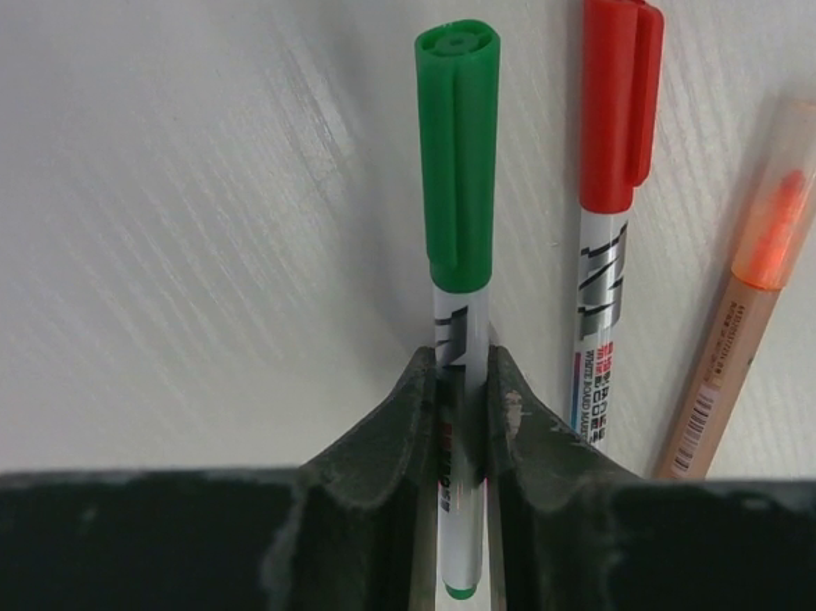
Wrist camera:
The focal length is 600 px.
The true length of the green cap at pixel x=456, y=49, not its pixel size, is 4.2 cm.
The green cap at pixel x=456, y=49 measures 1.1 cm across.
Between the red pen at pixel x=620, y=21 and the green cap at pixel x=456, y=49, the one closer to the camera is the green cap.
